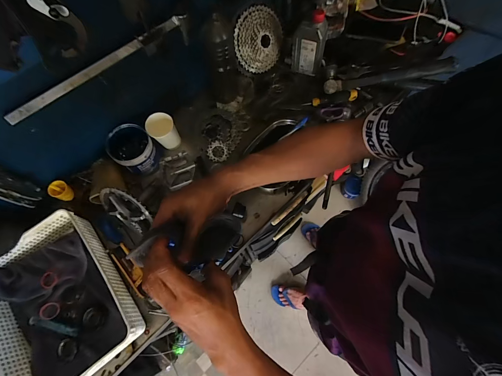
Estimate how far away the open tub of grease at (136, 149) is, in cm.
66.9
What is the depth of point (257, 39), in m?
0.717
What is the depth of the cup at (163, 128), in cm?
68.5
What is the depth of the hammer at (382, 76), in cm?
69.9
